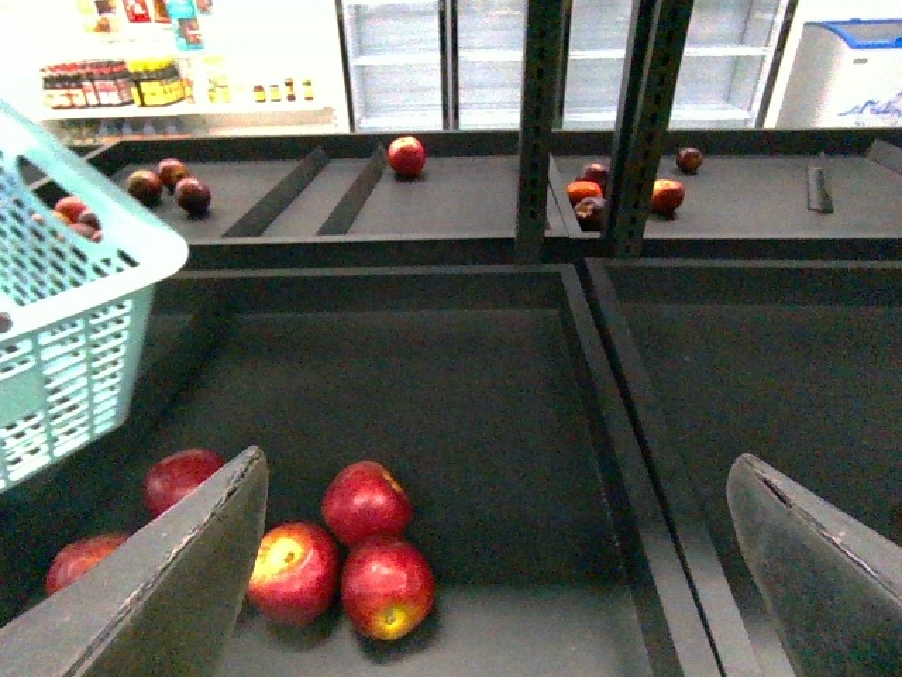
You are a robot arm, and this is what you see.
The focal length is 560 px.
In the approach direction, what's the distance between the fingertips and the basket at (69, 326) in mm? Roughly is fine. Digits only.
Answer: 267
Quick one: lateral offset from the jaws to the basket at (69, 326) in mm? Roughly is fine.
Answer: left: 276
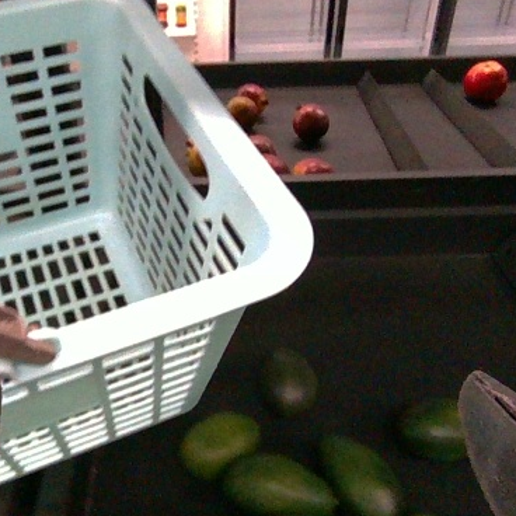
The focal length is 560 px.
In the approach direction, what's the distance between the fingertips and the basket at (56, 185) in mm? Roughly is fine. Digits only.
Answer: 372
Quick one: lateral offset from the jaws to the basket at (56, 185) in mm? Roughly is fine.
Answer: left: 118
